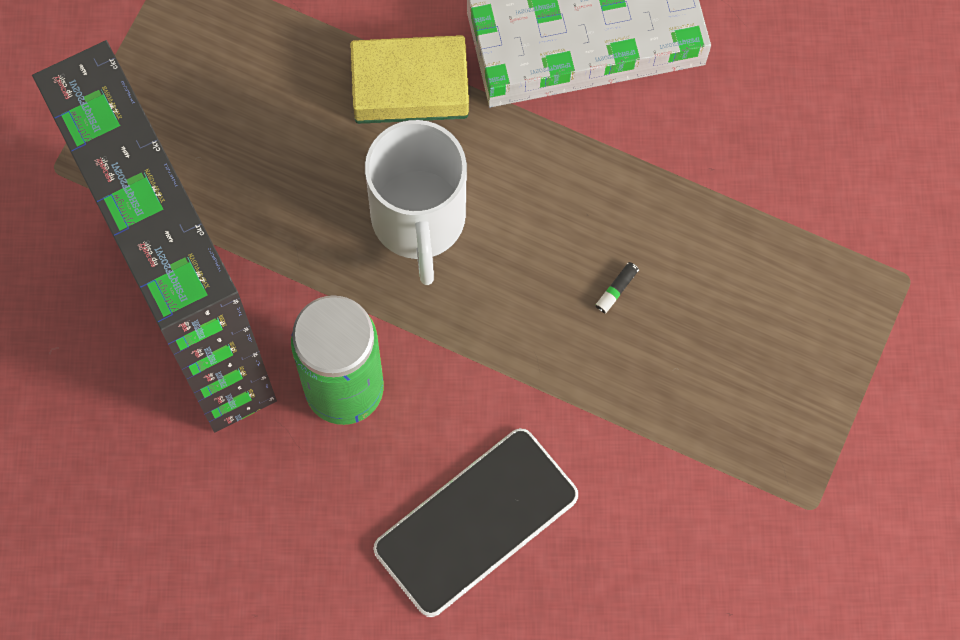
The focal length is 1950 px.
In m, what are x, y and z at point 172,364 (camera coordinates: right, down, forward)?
(-0.235, 0.034, 1.490)

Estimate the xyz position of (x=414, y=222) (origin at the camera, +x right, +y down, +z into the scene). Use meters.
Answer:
(-0.048, -0.072, 1.434)

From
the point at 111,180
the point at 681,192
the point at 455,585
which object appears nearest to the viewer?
the point at 111,180

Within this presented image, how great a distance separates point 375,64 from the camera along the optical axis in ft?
5.01

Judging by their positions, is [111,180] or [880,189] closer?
[111,180]

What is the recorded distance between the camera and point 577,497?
1459 millimetres

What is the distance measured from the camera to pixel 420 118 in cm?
154.4

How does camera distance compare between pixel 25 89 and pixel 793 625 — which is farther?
pixel 25 89

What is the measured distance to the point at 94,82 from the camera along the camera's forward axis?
1247mm

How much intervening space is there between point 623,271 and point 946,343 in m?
0.26

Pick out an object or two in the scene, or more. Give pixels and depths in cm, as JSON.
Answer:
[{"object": "box", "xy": [158, 233], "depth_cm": 121.9}, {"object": "jar", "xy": [338, 359], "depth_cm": 133.5}]

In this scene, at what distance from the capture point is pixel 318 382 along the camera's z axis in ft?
4.45

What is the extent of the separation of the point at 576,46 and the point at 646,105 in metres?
0.08

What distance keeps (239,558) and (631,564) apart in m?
0.29

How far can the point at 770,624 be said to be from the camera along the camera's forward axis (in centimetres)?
144.2

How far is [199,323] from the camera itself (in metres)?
1.23

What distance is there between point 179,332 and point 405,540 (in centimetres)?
30.4

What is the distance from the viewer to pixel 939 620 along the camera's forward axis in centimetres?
144.4
